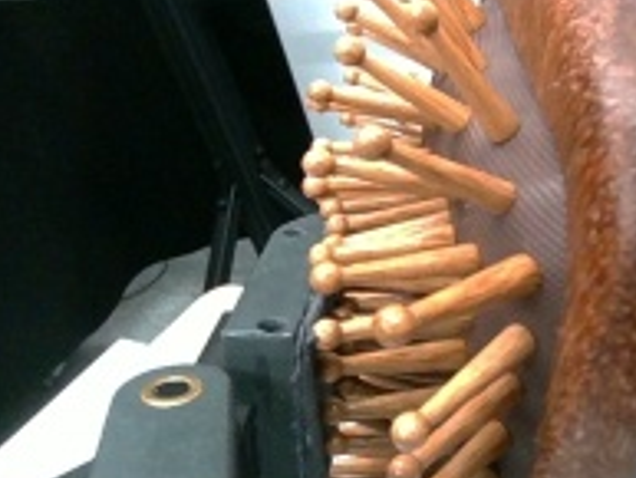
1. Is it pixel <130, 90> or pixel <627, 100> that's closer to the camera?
Pixel <627, 100> is nearer the lens.
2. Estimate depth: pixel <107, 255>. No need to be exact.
Its depth is about 158 centimetres.
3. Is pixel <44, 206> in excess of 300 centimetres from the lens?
no
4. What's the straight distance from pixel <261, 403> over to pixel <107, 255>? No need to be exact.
roughly 156 centimetres
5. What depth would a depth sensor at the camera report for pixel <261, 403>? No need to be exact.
It's roughly 8 centimetres from the lens.
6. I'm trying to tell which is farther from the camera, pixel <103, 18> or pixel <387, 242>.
Pixel <103, 18>, it's more distant.
